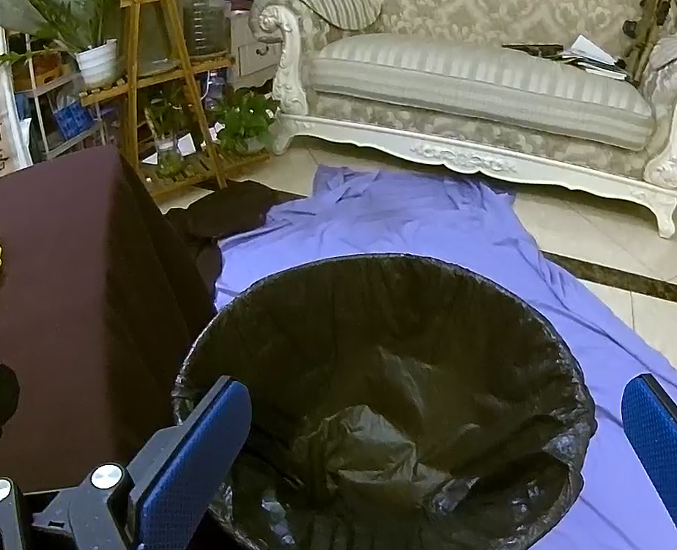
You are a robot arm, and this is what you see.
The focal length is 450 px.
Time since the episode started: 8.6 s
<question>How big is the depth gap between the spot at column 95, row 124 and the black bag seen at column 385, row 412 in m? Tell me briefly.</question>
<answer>Just about 1.11 metres.</answer>
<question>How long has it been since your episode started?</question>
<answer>8.6 seconds</answer>
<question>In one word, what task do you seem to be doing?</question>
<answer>Disposal</answer>
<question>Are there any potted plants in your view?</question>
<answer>Yes, near the wooden shelves.</answer>
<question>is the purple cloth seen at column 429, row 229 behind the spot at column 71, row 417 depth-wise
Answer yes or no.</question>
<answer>yes</answer>
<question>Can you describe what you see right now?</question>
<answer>I see my open gripper above a round bin lined with a black bag, with a purple cloth on the floor, a brown-covered surface on the left, and potted plants and a pale striped sofa behind.</answer>
